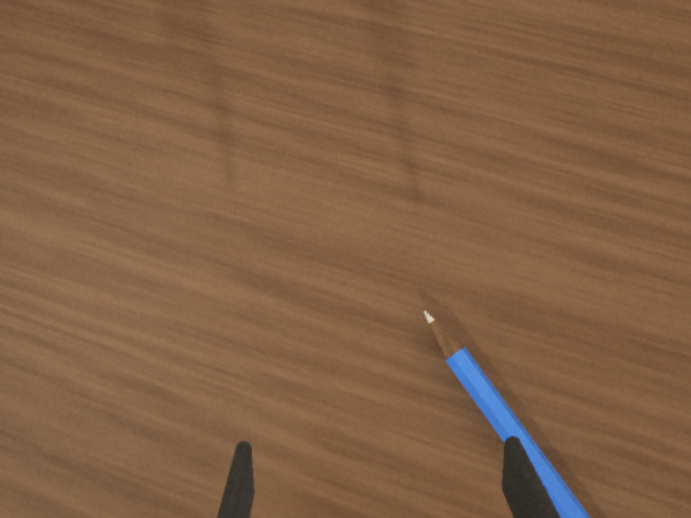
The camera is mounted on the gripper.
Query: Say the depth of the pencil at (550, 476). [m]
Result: ~0.188 m
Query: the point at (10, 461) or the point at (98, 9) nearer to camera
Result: the point at (10, 461)
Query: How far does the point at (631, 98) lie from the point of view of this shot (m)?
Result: ~0.236 m
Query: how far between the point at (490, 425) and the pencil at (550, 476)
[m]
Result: ~0.025 m
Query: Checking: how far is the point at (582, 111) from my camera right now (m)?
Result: ~0.235 m
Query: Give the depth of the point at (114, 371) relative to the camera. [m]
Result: ~0.211 m
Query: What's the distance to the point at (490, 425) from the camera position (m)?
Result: ~0.201 m
